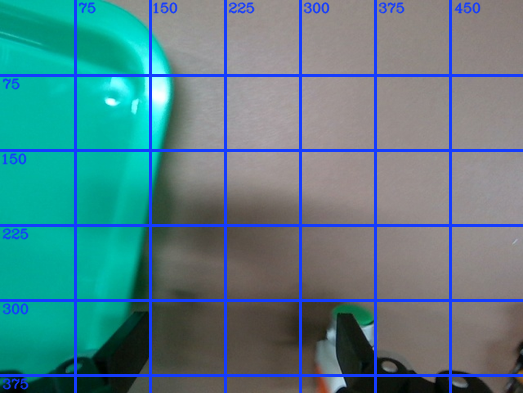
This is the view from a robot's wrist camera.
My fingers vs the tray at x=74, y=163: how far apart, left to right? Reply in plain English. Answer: I'd say 3.7 inches left.
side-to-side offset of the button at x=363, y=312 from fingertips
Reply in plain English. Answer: 2.8 inches right to line up with the button at x=363, y=312.
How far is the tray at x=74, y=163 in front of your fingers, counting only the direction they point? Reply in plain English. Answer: That'd be 0.7 inches.
